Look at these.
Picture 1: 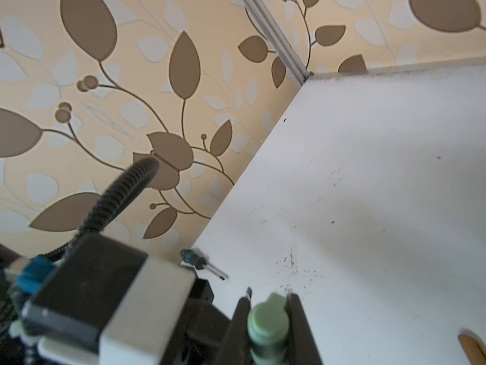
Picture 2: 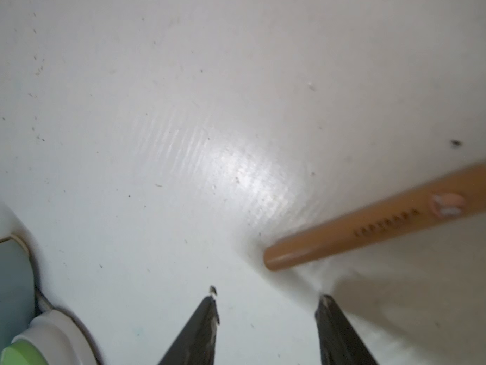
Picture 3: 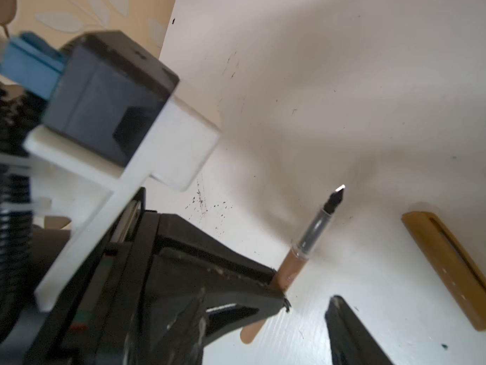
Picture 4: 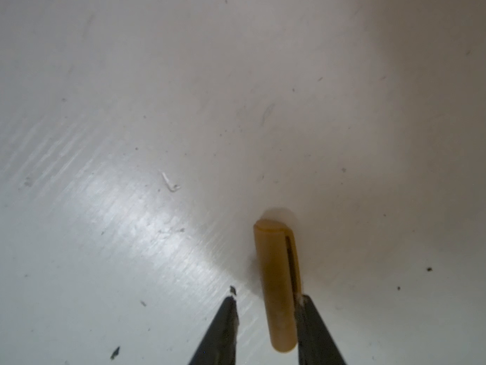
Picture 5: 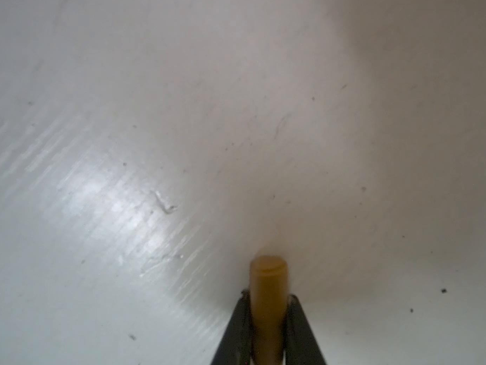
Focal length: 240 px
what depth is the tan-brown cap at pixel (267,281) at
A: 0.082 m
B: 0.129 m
A
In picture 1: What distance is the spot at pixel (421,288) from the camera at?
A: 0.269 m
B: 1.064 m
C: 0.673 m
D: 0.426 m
A
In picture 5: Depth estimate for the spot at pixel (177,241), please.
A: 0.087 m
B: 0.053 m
A
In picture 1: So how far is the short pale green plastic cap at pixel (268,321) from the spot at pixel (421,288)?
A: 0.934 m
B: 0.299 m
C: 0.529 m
B
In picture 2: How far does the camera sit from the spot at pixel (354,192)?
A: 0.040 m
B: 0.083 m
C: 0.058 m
B
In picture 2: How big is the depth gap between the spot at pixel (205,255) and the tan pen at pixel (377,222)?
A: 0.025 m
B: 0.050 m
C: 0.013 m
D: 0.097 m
B
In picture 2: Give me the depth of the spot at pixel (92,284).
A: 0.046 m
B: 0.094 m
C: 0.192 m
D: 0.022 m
C
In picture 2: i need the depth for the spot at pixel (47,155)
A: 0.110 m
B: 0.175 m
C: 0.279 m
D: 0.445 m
B
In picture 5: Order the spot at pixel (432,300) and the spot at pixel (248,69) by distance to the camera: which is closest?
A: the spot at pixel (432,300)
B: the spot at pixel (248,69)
B
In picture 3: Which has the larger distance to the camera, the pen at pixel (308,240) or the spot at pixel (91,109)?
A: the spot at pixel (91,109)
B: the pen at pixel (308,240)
B
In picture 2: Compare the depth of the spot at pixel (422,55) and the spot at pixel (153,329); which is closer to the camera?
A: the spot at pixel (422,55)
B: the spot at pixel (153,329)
A
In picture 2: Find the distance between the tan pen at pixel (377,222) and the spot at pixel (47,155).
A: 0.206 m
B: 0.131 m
A
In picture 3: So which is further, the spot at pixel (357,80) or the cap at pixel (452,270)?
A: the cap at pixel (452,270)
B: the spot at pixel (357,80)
B
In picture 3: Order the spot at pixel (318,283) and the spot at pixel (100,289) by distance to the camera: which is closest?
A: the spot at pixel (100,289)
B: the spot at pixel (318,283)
A
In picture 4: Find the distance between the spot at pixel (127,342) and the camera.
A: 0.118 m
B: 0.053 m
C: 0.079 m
A
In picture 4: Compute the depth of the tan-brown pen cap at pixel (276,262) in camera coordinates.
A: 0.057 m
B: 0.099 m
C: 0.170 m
B
